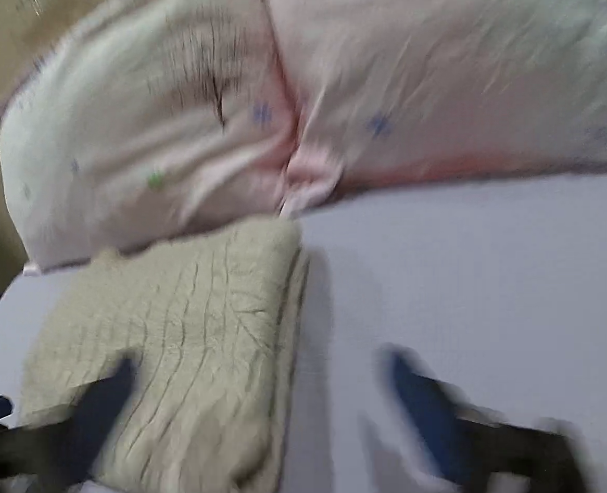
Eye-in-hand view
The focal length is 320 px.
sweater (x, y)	187,351
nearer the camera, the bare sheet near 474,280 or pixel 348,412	pixel 348,412
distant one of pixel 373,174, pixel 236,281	pixel 373,174
